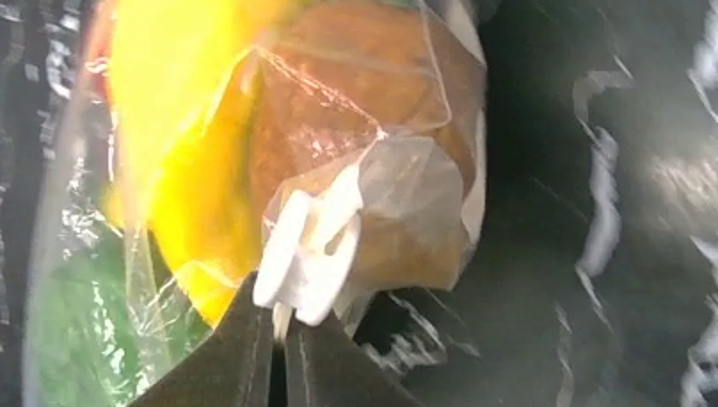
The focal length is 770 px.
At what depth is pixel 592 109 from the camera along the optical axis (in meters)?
0.279

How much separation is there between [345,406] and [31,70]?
400mm

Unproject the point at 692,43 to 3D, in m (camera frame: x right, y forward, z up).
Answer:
(0.110, 0.265, 0.053)

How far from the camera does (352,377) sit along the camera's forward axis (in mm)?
92

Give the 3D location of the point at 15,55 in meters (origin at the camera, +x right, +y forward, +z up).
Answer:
(-0.201, 0.431, 0.086)

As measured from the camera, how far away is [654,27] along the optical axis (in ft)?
0.887

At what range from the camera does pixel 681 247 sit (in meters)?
0.264

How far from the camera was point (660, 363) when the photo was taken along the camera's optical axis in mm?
266

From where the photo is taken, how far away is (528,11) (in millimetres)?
291

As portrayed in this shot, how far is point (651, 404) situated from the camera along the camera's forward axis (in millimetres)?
267

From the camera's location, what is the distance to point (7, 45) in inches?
17.12

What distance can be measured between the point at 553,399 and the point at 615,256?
5.5cm

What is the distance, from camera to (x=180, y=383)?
8.9cm

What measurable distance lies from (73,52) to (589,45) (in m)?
0.270

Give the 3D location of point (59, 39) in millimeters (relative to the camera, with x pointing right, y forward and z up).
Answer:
(-167, 414, 91)

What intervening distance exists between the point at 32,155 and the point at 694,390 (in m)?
0.344
